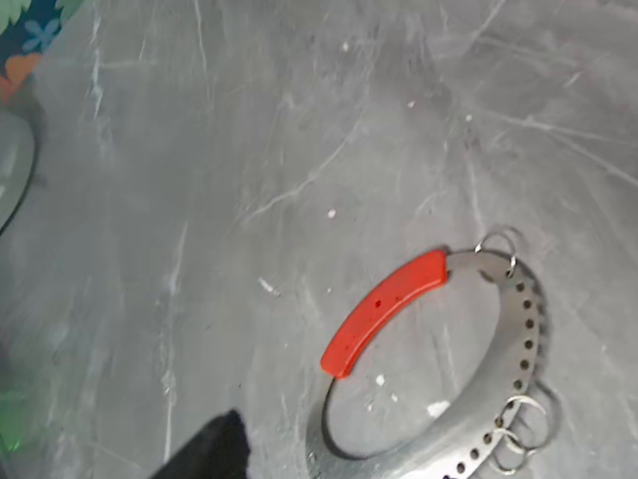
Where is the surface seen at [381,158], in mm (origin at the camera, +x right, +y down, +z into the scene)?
(37, -42, 333)

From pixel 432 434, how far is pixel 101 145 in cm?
33.3

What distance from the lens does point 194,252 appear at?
0.402 meters

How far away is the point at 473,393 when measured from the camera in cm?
27.2

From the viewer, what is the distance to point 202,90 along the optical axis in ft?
1.450

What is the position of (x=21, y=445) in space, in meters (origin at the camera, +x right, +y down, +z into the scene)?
(-0.166, 0.107, 0.445)

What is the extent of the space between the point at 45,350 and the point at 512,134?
0.333 meters

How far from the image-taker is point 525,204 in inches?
10.77

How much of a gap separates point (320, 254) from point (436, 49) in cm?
12.8

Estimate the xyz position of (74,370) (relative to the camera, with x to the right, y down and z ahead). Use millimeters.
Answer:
(-139, 69, 436)

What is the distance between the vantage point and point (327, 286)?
335mm

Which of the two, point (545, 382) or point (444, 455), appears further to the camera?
point (444, 455)

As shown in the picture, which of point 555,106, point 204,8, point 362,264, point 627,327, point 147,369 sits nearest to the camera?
point 627,327

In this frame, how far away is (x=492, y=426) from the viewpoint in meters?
0.263

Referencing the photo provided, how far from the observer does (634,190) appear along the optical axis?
242mm

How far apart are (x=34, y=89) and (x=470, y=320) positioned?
453 mm

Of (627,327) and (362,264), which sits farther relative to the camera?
(362,264)

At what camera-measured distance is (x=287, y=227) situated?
0.362m

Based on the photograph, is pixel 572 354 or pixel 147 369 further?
pixel 147 369

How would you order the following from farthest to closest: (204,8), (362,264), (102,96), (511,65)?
(102,96), (204,8), (362,264), (511,65)

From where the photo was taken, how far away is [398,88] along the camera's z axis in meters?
0.338

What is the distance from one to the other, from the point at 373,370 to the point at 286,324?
2.41 inches

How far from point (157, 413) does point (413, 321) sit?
0.162 m
